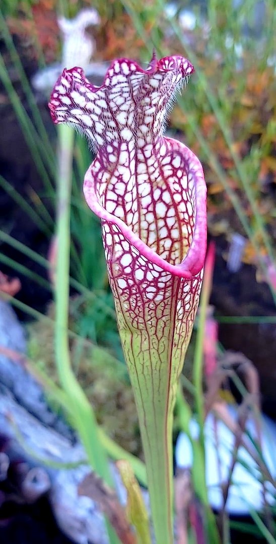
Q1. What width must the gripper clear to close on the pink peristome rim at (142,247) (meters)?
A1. 0.049 metres

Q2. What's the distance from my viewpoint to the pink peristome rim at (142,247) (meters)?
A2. 0.209 metres

